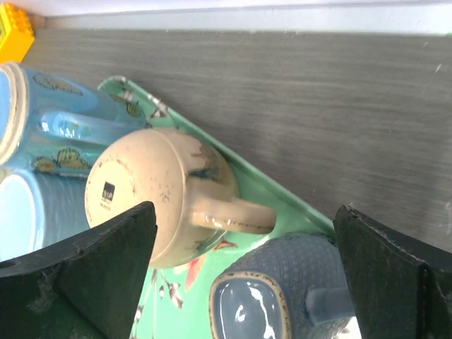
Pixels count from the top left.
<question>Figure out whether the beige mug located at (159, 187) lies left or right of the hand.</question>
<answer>left</answer>
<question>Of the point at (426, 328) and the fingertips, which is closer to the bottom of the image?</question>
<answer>the point at (426, 328)</answer>
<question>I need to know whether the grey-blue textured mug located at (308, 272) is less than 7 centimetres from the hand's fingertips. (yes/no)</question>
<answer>yes</answer>
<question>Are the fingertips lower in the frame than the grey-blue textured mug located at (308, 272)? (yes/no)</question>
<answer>no</answer>
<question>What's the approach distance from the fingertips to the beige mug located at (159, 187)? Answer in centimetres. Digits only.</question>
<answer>2.8</answer>
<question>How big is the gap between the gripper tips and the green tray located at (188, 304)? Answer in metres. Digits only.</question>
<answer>0.159</answer>
